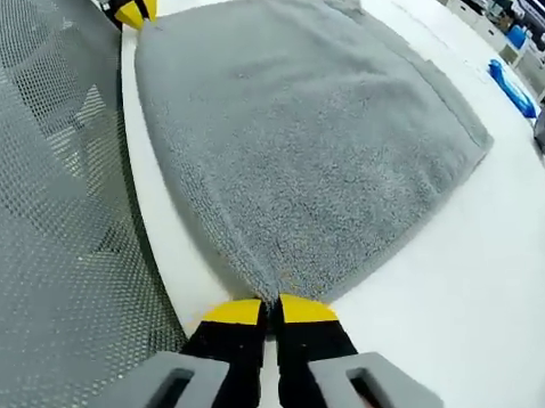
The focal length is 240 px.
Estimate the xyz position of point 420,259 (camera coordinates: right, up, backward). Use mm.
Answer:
(105, -40, -145)

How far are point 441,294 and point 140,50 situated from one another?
1.164ft

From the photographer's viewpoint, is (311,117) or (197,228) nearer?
(197,228)

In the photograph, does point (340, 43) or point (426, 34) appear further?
point (426, 34)

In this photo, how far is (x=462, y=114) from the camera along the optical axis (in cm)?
21.3

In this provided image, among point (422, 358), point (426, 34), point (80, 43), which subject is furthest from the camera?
point (426, 34)

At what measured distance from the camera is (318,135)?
0.550ft

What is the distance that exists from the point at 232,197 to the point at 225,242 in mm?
28

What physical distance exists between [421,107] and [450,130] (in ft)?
0.138

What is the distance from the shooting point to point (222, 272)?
0.130 m

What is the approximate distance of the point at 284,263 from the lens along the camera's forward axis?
132 millimetres

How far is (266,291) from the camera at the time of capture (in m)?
0.120

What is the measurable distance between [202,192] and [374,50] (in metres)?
0.258

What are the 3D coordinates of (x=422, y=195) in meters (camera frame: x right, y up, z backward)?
(0.115, 0.005, -0.160)

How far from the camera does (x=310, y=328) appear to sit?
8.1 cm

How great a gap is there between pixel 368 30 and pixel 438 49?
17.4cm

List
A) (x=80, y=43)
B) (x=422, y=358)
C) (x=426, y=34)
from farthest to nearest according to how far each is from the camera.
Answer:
(x=426, y=34), (x=80, y=43), (x=422, y=358)

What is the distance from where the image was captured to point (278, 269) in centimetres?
13.0

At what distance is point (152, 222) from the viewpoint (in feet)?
0.445

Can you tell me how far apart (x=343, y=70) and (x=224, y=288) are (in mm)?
216

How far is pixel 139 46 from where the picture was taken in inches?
7.57

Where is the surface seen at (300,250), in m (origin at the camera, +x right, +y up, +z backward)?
(0.016, -0.027, -0.137)
